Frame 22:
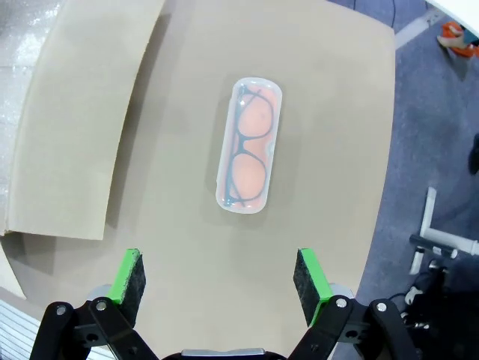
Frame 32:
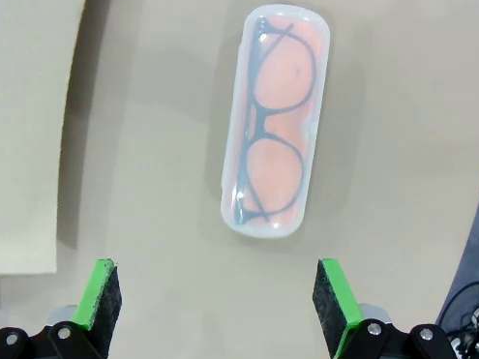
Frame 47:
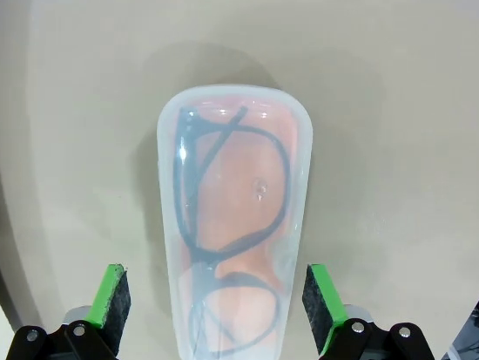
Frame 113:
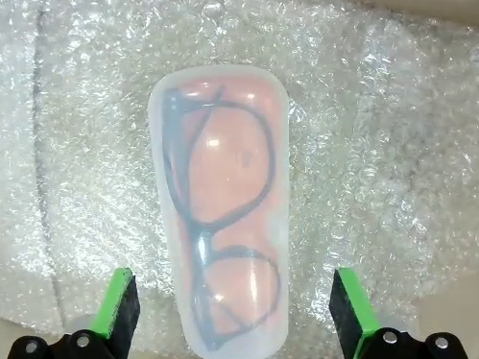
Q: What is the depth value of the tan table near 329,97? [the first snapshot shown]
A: The tan table near 329,97 is at a depth of 13.3 inches.
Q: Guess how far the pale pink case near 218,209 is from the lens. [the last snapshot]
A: From where the picture was taken, the pale pink case near 218,209 is about 6.4 inches away.
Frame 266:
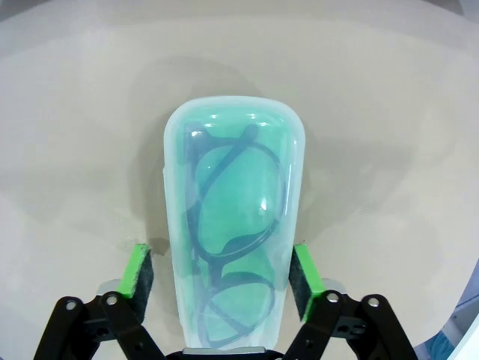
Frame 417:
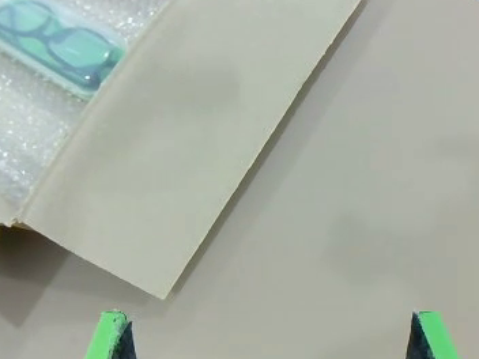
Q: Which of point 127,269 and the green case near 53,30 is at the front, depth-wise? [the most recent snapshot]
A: Looking at point 127,269 and the green case near 53,30, what sits nearer the lens is point 127,269.
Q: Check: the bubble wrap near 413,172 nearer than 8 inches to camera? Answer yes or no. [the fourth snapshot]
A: yes
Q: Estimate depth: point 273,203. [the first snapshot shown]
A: Point 273,203 is at a depth of 13.3 inches.
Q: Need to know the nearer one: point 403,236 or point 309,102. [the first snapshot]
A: Out of point 403,236 and point 309,102, closest to the camera is point 309,102.
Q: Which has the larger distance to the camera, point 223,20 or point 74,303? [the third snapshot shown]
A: Comparing how far point 223,20 and point 74,303 are from the camera, the farther is point 74,303.
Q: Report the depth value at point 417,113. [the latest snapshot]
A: Point 417,113 is at a depth of 16.5 inches.
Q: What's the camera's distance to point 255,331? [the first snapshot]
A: The distance between the lens and point 255,331 is 13.6 inches.
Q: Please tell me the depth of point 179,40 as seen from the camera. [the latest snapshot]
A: The camera is separated from point 179,40 by 13.2 inches.
